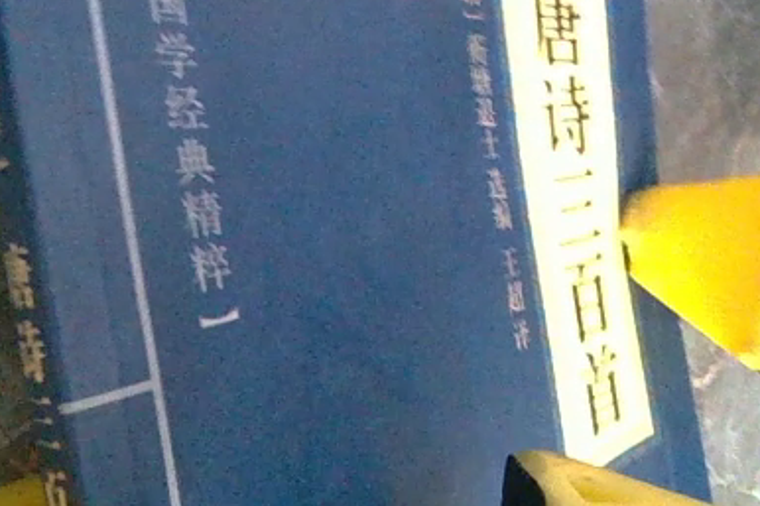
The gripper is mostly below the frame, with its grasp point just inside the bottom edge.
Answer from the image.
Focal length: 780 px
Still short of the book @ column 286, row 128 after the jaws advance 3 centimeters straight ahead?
No.
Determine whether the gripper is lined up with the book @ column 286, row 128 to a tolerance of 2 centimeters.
No.
